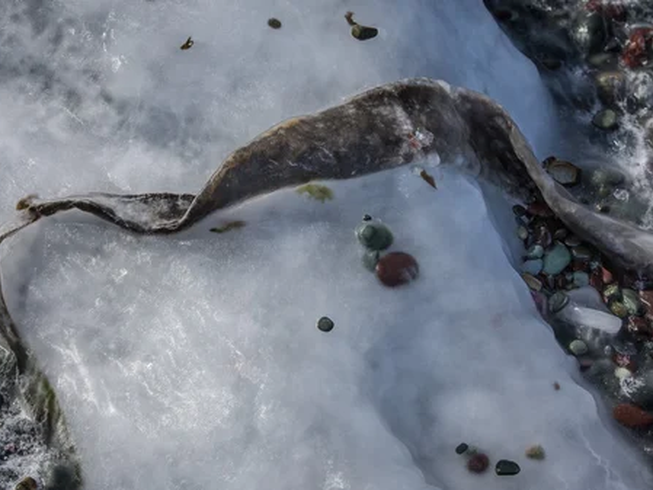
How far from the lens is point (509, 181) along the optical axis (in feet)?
13.2

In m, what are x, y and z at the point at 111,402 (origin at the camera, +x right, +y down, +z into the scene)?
(-0.89, 0.65, 3.42)

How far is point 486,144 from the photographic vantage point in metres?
3.97

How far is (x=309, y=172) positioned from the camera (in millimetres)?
3647

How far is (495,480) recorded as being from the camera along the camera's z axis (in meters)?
3.32

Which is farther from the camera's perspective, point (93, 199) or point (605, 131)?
point (605, 131)

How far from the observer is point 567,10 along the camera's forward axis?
472cm

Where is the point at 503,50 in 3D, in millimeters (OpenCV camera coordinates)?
(959, -1053, 4402)

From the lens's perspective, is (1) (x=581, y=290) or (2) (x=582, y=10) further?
(2) (x=582, y=10)

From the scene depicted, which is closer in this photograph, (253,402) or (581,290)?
(253,402)

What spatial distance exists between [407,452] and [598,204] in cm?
175

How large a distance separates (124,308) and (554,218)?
2089mm

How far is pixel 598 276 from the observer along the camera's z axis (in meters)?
3.95

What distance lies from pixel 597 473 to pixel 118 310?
214 cm

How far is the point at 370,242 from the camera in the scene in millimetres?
3571

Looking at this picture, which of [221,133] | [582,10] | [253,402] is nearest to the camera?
[253,402]

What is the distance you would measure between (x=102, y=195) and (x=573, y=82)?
262cm

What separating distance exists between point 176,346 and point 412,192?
1247 millimetres

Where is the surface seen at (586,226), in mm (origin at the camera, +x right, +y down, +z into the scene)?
(1243, -90, 3881)

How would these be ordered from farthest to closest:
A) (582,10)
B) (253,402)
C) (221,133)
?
(582,10) → (221,133) → (253,402)

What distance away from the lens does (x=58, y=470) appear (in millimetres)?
3381

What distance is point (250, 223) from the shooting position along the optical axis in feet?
11.8

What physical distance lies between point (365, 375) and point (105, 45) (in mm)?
2135
